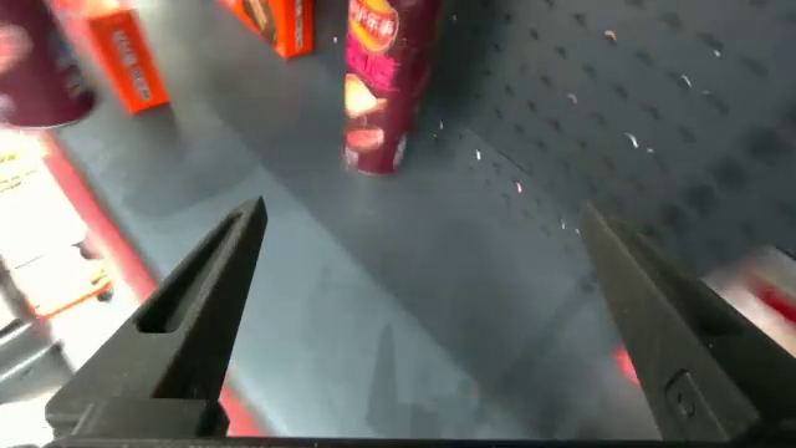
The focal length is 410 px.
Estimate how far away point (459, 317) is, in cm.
35.2
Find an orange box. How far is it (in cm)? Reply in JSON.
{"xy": [101, 20], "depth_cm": 33.5}
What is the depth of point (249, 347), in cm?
30.8
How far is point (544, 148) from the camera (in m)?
0.355
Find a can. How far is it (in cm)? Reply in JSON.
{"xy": [391, 36], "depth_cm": 28.8}
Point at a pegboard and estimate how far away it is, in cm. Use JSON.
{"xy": [626, 95], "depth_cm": 28.6}
